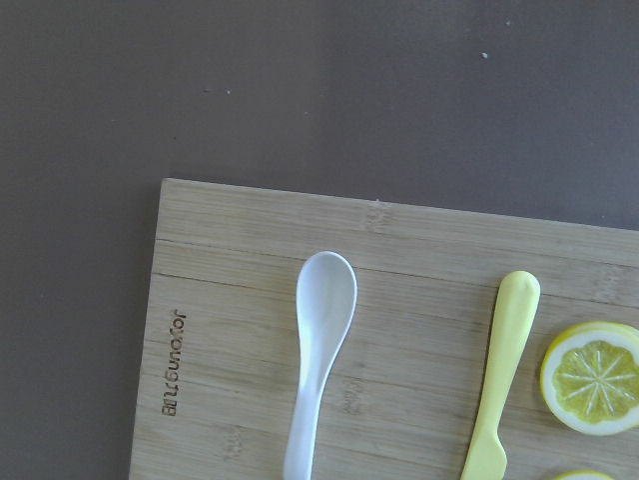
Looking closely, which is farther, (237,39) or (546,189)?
(237,39)

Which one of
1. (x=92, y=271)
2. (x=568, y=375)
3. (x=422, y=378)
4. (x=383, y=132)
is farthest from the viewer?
(x=92, y=271)

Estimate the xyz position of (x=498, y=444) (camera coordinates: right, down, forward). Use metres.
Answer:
(0.101, 0.117, 0.263)

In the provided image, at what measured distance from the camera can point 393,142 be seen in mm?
295

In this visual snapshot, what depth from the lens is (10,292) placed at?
34.1 cm

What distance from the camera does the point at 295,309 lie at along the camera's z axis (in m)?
0.288

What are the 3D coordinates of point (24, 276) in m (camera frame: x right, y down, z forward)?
(-0.218, 0.028, 0.339)

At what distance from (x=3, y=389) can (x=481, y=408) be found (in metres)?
0.339

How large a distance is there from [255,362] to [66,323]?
149 millimetres

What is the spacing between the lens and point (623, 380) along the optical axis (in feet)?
0.808

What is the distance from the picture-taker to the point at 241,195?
295 mm

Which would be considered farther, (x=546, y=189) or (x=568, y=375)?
(x=546, y=189)

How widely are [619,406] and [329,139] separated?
0.739 ft

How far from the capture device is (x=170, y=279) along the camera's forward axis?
0.302 metres

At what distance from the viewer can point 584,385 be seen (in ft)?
0.819

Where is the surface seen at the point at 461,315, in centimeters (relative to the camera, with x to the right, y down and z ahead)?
(8.3, 4.5, 27.2)

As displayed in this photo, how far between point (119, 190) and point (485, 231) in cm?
24.7

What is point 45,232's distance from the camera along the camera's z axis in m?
0.336

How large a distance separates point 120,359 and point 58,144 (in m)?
0.161

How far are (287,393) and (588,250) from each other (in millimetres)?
197

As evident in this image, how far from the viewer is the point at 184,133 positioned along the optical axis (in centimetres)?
31.8

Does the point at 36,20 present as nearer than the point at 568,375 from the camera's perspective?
No

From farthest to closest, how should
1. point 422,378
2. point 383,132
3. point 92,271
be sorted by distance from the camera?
1. point 92,271
2. point 383,132
3. point 422,378
